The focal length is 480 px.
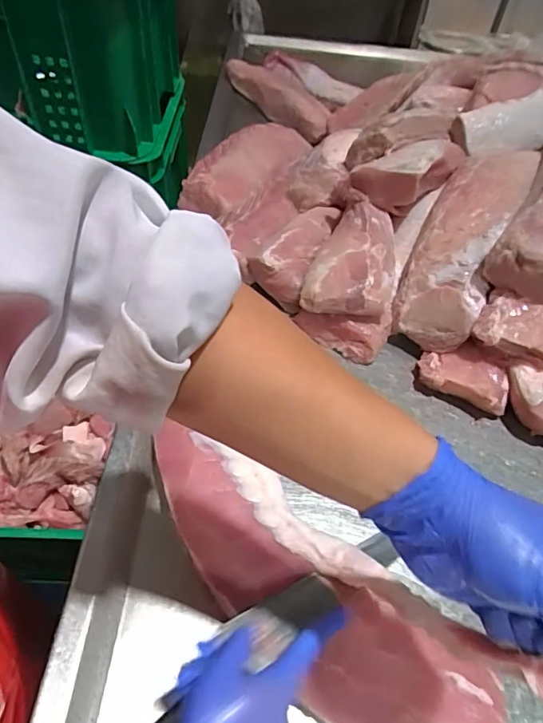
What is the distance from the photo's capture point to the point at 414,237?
0.816 meters

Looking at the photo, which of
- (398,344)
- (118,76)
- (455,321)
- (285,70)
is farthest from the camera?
(285,70)

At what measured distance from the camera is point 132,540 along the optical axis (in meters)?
0.504

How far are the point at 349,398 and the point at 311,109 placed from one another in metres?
1.332

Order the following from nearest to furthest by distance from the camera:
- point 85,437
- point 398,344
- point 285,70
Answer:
point 398,344 < point 85,437 < point 285,70

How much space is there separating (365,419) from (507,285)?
0.526 meters

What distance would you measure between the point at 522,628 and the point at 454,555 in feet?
0.197

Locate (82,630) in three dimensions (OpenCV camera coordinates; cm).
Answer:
(-17.1, 24.4, 43.5)

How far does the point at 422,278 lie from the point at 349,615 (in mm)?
506

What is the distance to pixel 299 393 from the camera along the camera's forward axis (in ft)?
0.852

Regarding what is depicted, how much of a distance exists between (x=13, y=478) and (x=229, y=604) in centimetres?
78.2

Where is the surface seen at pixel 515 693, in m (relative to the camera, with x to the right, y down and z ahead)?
(0.230, 0.313, 0.452)

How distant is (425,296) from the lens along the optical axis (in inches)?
28.91

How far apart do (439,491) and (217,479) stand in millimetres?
295

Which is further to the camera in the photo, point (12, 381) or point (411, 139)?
point (411, 139)

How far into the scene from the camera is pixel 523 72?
4.448 feet

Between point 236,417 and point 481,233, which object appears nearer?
point 236,417

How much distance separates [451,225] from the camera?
0.748m

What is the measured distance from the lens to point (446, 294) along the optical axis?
0.718 meters

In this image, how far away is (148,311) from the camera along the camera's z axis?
221 mm

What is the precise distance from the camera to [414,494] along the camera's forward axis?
260 mm

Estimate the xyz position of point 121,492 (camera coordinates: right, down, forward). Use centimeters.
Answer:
(-16.3, 14.3, 52.4)

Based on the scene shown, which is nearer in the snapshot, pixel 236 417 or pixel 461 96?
pixel 236 417
